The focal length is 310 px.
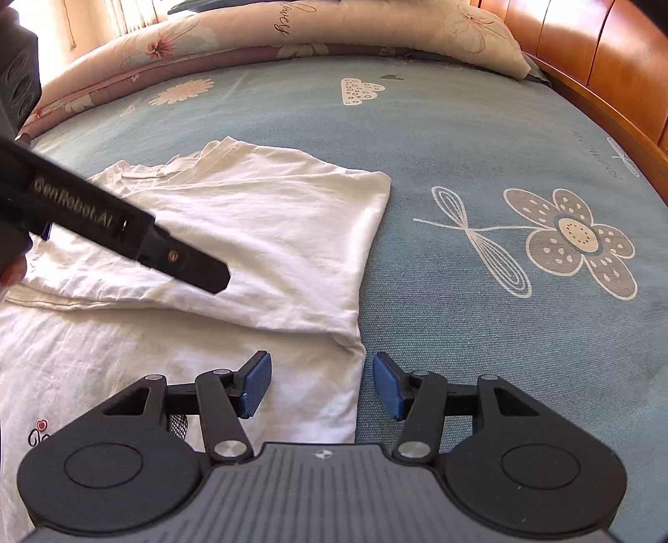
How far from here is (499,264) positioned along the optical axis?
0.201 m

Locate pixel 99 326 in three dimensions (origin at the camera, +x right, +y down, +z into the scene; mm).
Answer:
(-169, 29, 189)

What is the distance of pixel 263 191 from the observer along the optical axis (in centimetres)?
25.4

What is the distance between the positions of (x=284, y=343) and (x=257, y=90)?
0.467 m

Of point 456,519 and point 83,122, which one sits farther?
point 83,122

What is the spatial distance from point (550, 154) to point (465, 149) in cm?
13.9

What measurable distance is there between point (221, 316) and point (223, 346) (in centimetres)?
1.8

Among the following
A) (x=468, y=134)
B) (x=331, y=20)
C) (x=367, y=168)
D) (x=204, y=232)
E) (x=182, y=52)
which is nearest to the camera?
(x=204, y=232)

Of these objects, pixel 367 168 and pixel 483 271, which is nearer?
pixel 483 271

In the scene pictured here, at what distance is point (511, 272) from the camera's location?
0.644 ft

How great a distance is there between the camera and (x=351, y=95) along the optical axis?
39.3cm

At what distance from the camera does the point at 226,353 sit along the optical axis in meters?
0.171

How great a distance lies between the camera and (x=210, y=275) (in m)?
0.128

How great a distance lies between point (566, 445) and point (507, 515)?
0.087ft

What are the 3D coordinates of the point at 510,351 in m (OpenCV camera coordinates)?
(0.114, 0.039, 0.161)

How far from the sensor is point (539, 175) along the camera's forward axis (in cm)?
26.9

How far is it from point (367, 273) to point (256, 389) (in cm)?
11.7

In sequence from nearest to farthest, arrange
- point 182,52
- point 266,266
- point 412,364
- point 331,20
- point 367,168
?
point 412,364
point 266,266
point 367,168
point 331,20
point 182,52

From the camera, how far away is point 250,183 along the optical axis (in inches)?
10.26

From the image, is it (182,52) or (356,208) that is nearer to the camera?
(356,208)

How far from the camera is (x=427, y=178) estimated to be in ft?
0.867

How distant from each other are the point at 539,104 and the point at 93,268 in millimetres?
727

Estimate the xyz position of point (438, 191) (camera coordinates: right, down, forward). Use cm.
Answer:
(10.1, -8.4, 25.3)
